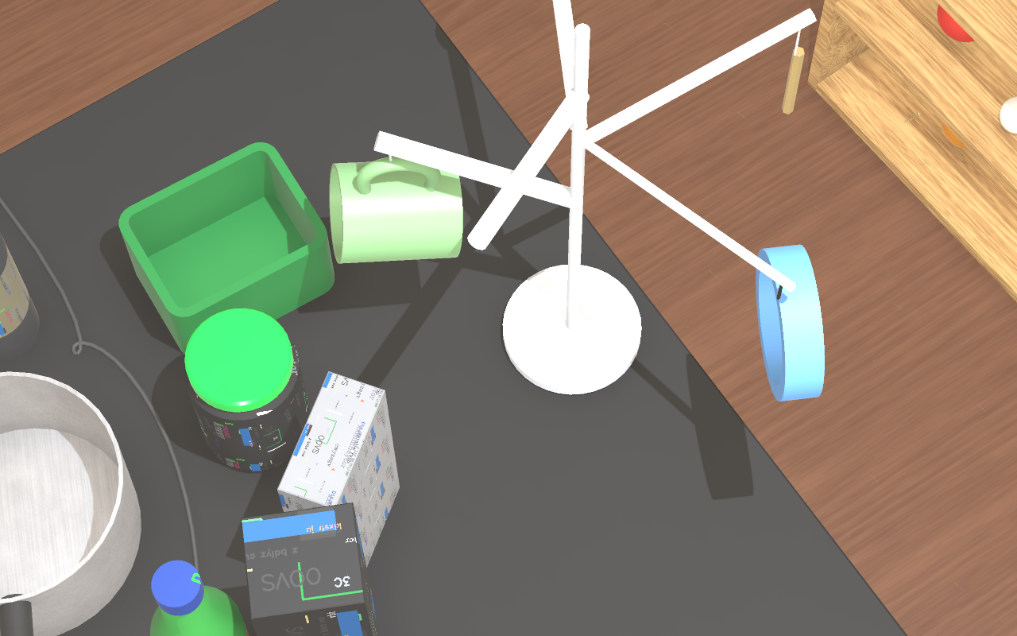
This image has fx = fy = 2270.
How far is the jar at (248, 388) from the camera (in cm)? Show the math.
Real span ~ 7.8 cm
Edges: (194, 407), (301, 371)
Span in pixels = sqrt((301 - 194)**2 + (407 - 371)**2) = 113 px
Distance from the camera = focal length * real span / span in pixels = 2270 * 7.8 / 113 = 156.7 cm
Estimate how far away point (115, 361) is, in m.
1.696
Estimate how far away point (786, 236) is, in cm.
278.9
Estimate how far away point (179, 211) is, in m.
1.702
